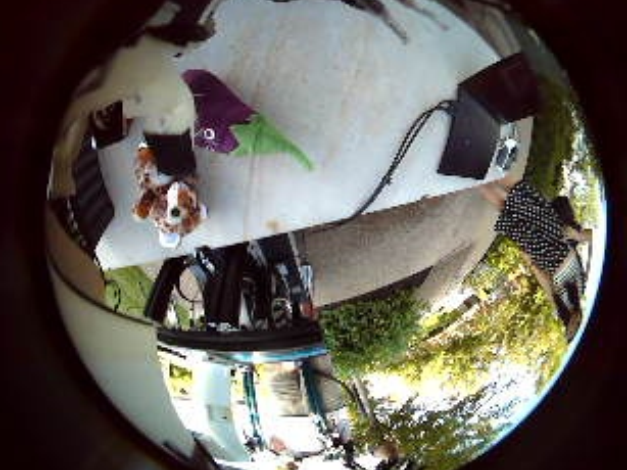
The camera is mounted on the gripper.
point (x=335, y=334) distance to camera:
158.5 centimetres
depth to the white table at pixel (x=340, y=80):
16.0 centimetres
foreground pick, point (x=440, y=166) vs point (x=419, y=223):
Point (x=440, y=166)
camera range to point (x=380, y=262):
137.0 centimetres
